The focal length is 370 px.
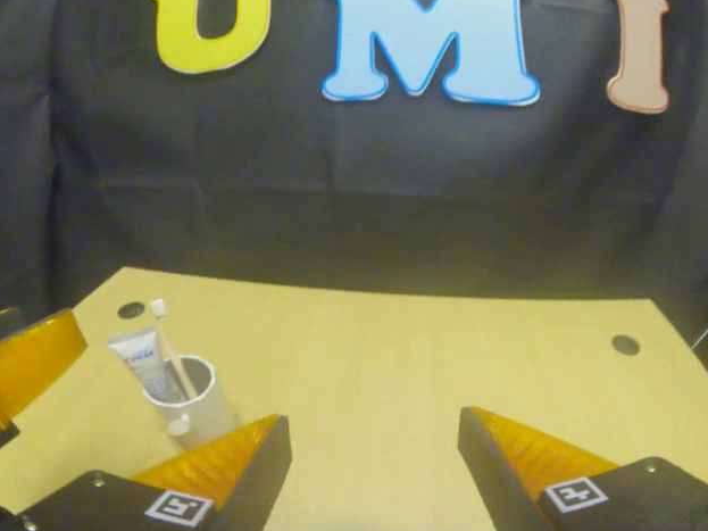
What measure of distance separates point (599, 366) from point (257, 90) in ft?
2.489

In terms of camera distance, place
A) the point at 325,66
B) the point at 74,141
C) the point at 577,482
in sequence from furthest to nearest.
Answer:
the point at 74,141
the point at 325,66
the point at 577,482

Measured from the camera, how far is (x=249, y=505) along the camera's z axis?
0.088 meters

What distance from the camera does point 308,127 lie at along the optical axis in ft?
1.933

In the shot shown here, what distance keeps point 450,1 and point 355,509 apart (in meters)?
0.763

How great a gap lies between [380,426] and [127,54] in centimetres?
92.4

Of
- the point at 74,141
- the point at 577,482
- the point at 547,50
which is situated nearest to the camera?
the point at 577,482

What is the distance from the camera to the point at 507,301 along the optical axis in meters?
0.586

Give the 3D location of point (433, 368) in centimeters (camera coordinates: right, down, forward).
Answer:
(10.3, 15.5, 45.5)

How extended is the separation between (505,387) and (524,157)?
0.388m

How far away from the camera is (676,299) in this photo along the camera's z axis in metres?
0.523

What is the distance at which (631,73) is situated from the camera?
373 millimetres

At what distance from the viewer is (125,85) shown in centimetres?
60.3

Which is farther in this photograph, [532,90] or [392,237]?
[392,237]

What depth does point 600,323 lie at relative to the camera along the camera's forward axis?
19.68 inches

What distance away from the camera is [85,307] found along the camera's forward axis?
55.4cm

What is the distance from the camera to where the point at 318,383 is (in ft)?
1.428

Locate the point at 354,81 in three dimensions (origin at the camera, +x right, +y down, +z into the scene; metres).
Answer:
(-0.002, -0.344, 0.534)

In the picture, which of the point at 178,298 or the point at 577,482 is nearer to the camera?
the point at 577,482

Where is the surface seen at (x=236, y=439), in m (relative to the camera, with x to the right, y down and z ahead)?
(-0.045, 0.077, 0.122)

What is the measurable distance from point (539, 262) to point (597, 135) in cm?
26.8

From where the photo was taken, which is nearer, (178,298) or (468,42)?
(468,42)

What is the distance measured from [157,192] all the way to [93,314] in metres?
0.341
